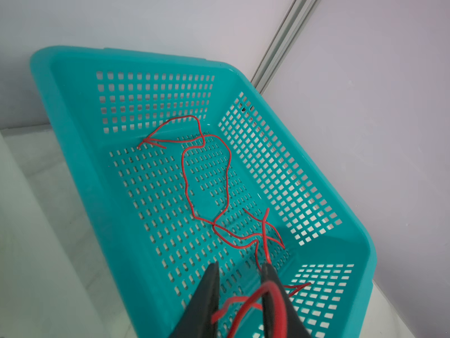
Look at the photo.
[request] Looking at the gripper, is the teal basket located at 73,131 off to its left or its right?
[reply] left
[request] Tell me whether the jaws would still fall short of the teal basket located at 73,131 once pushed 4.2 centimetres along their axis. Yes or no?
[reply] yes
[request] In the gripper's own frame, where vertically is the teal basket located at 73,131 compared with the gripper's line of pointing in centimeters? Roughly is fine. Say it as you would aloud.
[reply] up: five centimetres
